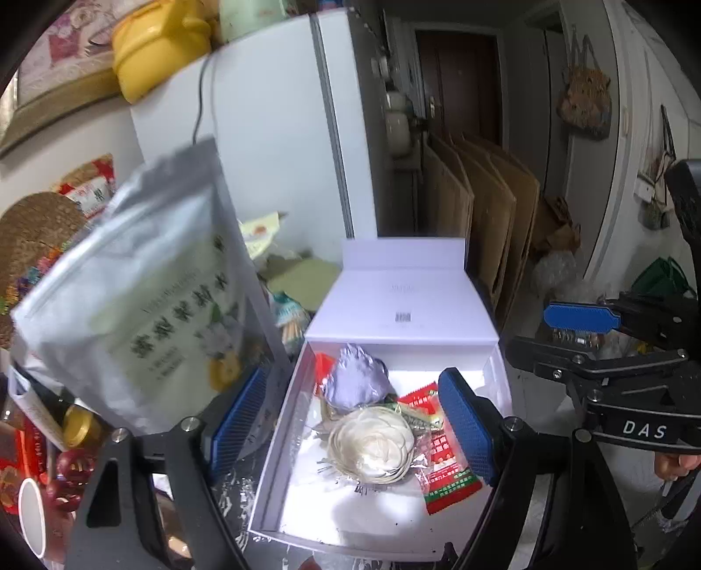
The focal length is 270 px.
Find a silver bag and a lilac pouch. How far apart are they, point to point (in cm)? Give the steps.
Silver bag: pixel (145, 298), depth ≈ 14.1 cm
Lilac pouch: pixel (357, 377), depth ≈ 24.1 cm
Offset in the image plane ≈ 16.1 cm
Depth offset = 24.1 - 14.1 = 10.0 cm
Distance = sqrt(offset in the image plane^2 + depth offset^2) = sqrt(16.1^2 + 10.0^2) = 19.0 cm
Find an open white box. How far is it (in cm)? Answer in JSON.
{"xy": [281, 439], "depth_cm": 22.7}
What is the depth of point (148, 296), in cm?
14.3
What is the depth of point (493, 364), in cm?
26.2
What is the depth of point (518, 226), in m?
0.55
